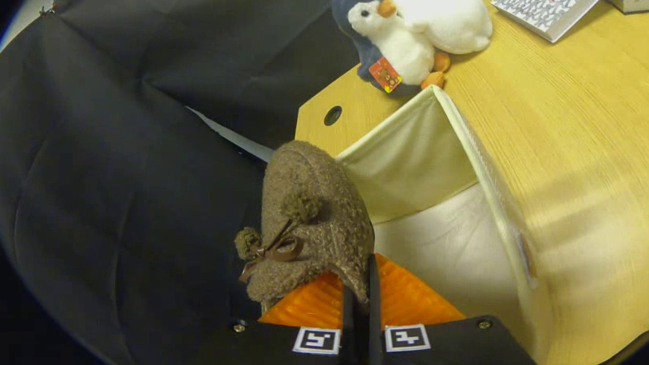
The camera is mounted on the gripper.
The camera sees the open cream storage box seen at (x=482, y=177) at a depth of 119 millimeters.
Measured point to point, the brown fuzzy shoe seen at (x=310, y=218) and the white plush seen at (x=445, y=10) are 375 millimeters apart.
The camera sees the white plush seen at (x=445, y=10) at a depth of 269 millimeters.
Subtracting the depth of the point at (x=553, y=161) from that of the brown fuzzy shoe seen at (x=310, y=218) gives -75 millimeters.
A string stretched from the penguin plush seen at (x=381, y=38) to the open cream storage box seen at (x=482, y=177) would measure 307 millimeters.
